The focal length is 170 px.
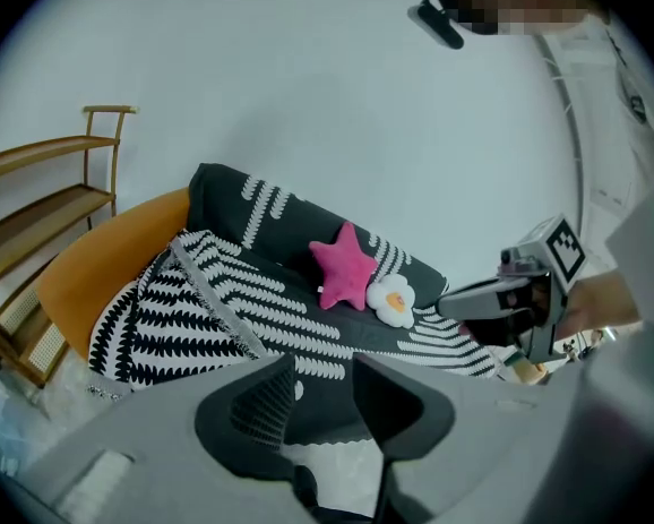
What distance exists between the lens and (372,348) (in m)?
0.568

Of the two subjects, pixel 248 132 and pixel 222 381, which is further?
pixel 248 132

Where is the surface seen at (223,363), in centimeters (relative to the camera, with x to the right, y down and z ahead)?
(-22.1, 21.5, 29.8)

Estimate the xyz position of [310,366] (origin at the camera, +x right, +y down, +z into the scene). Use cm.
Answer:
(-4.4, 27.5, 40.7)

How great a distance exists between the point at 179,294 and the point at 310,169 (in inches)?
25.06

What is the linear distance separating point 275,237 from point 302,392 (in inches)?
21.91

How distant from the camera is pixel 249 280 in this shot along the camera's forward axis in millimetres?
554

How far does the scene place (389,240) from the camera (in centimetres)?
88.6

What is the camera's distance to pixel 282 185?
67.5 centimetres

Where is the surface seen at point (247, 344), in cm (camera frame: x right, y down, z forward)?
(-18.9, 19.4, 35.7)

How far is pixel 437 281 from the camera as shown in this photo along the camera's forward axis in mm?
1047

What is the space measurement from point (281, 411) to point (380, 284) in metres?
0.840

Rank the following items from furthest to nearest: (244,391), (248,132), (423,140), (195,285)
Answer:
(423,140) → (248,132) → (195,285) → (244,391)

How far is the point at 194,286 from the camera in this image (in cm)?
38.7

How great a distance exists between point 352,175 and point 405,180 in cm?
26.7

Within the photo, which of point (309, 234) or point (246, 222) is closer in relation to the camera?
point (246, 222)

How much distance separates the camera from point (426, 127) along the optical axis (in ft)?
2.013

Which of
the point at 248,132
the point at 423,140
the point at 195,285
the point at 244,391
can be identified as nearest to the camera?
the point at 244,391

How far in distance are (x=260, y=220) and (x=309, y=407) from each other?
0.644 metres

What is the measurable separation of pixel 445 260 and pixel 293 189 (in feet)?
3.428

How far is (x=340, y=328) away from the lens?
57.4 cm

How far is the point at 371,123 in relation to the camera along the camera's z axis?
0.594 metres

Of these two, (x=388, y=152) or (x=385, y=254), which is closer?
(x=388, y=152)
